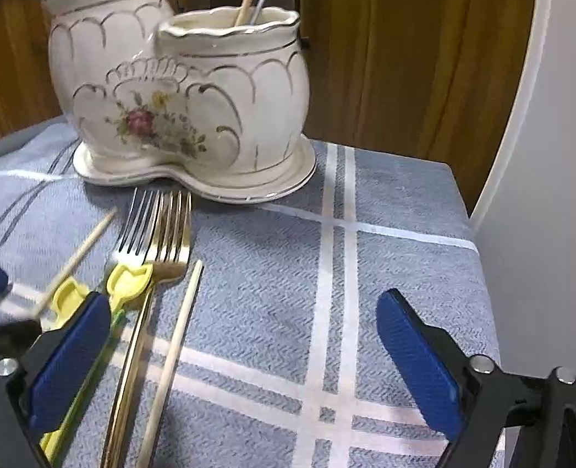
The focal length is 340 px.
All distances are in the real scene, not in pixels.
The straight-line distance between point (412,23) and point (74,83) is 14.6 inches.
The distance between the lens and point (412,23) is 13.1 inches.
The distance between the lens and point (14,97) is 39.9 inches.
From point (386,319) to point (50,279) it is 7.3 inches.
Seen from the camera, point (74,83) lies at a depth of 6.1 inches.
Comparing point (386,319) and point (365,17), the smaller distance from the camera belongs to point (386,319).
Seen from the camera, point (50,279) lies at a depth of 6.6 inches.
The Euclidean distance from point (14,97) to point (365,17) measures 57.4 inches.
